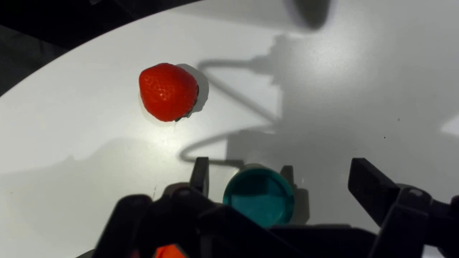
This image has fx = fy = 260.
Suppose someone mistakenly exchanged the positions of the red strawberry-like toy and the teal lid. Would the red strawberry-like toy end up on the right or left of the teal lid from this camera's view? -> right
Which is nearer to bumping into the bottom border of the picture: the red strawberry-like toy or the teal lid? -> the teal lid
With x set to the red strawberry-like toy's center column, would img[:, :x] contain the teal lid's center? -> no
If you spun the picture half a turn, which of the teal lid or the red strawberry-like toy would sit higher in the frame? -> the teal lid
